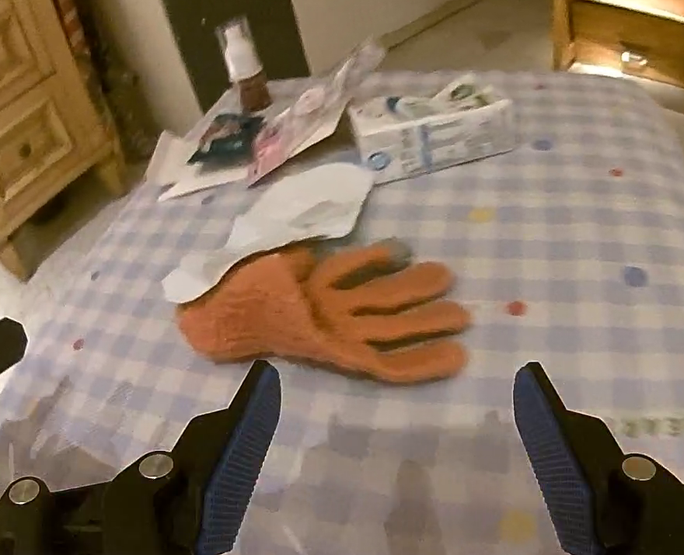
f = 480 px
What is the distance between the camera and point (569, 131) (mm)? Looks like 323mm.
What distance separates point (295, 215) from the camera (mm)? About 307mm.
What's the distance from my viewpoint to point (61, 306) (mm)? It's roughly 316mm from the lens.
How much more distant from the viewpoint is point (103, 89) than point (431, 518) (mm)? 1088mm more distance.
